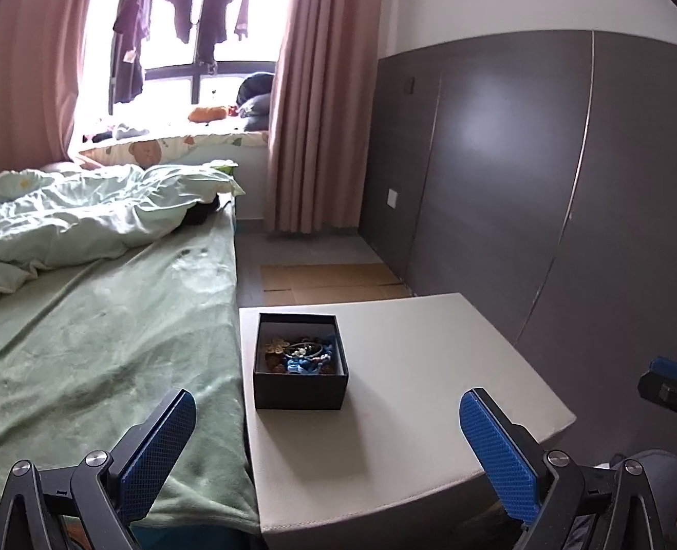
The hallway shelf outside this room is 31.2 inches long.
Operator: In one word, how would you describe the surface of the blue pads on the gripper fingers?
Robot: Textured
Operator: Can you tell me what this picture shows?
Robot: It shows a bedroom with a green-covered bed beside a pale table holding an open box of small items, with gripper fingers visible in the foreground.
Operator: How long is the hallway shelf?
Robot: The hallway shelf is 31.2 inches long.
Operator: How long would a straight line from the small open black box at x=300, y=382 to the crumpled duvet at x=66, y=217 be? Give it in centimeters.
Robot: approx. 75.1 cm
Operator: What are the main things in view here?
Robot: Bed, duvet, table, open box, curtains, window, hanging clothes, gripper fingers
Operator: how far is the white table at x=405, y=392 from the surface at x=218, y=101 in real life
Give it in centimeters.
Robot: approx. 268.7 cm
